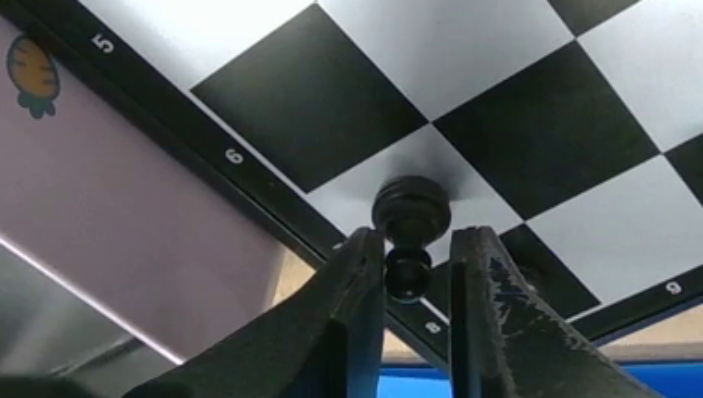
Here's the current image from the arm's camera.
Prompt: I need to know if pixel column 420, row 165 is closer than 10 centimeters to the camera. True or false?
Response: false

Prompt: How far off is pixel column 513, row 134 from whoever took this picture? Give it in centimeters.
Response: roughly 14.6 centimeters

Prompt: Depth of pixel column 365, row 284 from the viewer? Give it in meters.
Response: roughly 0.116 meters

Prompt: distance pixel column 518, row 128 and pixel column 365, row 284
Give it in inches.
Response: roughly 1.9 inches

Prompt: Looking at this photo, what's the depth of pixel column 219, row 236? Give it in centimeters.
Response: roughly 16.7 centimeters

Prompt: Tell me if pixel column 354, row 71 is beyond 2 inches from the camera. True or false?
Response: true

